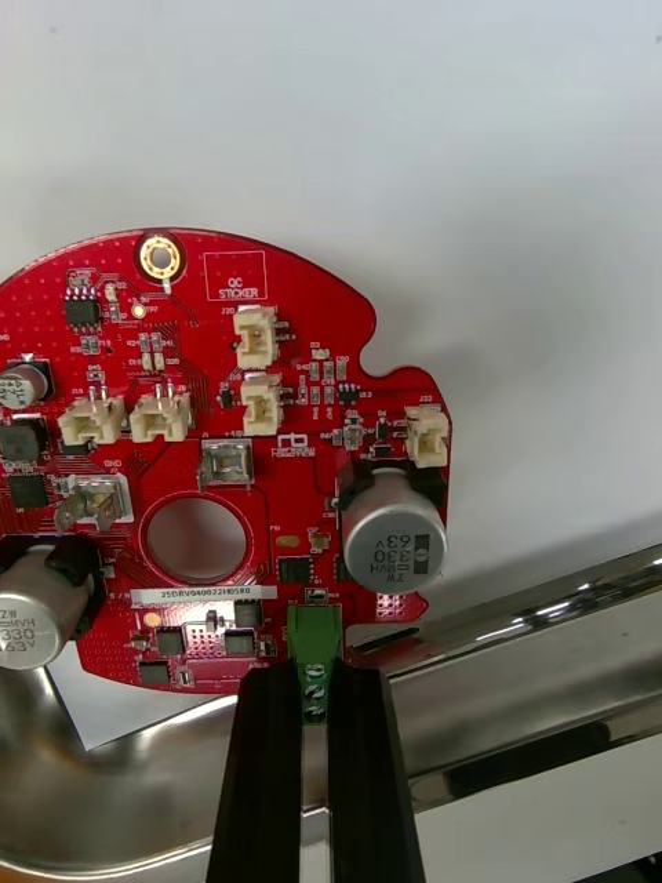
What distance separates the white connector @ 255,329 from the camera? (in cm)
Somewhere near 9.3 centimetres.

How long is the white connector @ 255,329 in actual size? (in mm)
I'd guess 11 millimetres.

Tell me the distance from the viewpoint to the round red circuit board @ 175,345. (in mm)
It's about 96 millimetres away.

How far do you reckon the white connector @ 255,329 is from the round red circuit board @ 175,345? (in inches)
roughly 0.6 inches

